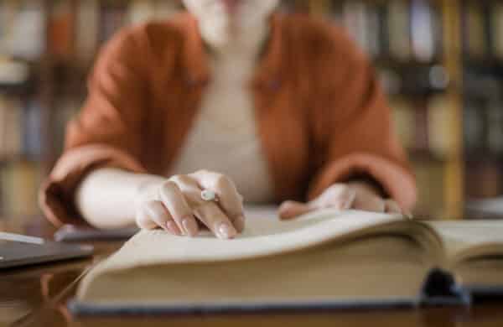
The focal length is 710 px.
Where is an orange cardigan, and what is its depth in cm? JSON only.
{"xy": [286, 96], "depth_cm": 113.5}
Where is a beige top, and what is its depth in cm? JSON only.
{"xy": [229, 127], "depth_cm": 113.6}
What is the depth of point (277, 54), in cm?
114.2
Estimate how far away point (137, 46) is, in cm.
111.6
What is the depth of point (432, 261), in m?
0.583
